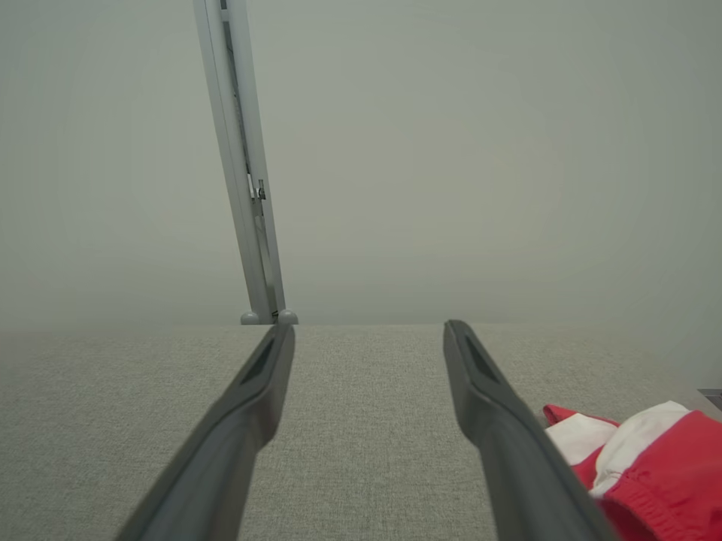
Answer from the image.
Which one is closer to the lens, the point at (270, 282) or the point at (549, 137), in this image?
The point at (549, 137)
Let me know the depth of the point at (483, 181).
Roughly 0.642m
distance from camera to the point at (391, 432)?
Roughly 0.279m
